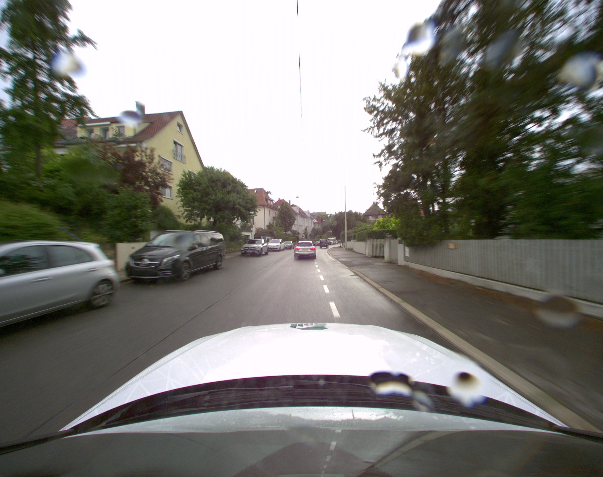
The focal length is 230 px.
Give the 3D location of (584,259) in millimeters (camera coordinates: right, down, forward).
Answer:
(4697, 369, 3807)

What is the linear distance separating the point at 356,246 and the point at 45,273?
24.2 m

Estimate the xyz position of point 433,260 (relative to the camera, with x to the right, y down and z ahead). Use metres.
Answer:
(4.69, 0.86, 8.26)

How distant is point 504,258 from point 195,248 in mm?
9942

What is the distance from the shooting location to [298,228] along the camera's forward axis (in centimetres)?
7336

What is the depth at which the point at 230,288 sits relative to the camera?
6.92 m

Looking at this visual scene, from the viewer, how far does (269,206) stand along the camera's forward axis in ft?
182

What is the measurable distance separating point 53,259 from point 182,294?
8.62ft

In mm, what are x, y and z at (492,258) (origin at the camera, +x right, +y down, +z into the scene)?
(4705, 527, 5697)

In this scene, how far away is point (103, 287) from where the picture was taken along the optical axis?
17.0 ft

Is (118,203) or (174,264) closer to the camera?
(174,264)

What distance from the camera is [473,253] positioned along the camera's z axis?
6341mm

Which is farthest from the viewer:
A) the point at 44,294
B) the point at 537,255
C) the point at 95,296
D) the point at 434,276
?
the point at 434,276

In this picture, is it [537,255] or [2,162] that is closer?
[537,255]

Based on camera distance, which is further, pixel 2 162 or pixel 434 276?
pixel 2 162

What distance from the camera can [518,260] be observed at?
4.97 m

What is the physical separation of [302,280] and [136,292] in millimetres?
4983

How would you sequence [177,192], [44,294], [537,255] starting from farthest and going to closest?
[177,192]
[537,255]
[44,294]

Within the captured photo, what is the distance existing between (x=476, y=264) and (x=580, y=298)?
2.38m

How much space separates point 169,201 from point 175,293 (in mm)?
23085

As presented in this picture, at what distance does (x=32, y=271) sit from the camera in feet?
12.7

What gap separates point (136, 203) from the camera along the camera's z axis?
11433 millimetres

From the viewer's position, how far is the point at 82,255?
5.14m
